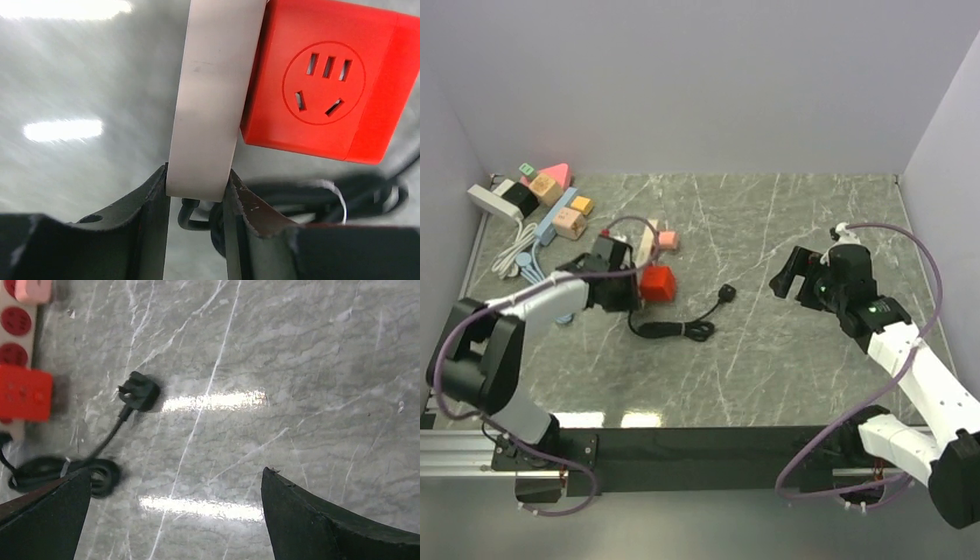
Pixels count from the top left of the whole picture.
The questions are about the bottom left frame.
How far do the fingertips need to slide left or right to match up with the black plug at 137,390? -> It's 0.043 meters left.
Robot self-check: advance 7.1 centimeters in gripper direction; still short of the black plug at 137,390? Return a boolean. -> True
